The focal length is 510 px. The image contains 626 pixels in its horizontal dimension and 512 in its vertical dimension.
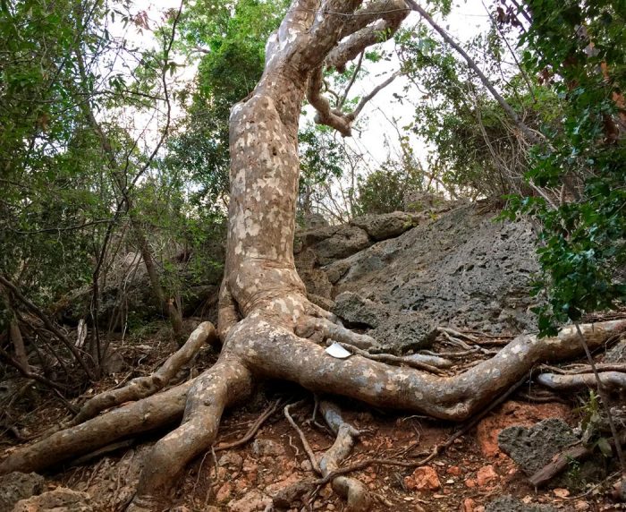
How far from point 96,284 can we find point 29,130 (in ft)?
6.24

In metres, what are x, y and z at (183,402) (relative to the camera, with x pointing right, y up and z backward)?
(-1.08, -1.22, -4.25)

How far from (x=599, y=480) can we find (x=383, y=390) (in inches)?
58.4

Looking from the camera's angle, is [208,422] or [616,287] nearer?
[616,287]

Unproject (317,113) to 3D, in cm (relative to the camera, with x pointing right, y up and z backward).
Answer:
(8, 246, -877)

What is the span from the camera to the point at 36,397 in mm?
5586

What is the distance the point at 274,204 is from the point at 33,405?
341 cm

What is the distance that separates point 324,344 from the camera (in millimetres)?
4762

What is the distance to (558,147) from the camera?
7.98ft

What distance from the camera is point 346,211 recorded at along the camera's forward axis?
10477 millimetres

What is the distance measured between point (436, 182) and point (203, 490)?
6.91 meters

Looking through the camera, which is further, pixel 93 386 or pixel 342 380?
pixel 93 386

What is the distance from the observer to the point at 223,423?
4309 mm

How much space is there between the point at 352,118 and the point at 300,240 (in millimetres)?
2822

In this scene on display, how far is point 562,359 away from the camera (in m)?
3.64

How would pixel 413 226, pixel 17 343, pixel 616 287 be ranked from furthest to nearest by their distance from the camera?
pixel 413 226 → pixel 17 343 → pixel 616 287

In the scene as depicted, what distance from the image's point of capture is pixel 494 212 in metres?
6.15

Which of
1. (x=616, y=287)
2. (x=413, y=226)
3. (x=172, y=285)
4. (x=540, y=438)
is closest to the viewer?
(x=616, y=287)

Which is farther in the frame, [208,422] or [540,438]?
[208,422]

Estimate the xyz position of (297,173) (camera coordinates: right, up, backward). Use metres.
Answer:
(-0.19, 1.00, -6.18)

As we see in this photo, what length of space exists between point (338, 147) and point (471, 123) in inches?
146

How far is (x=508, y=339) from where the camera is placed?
172 inches

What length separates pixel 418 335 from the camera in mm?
4449
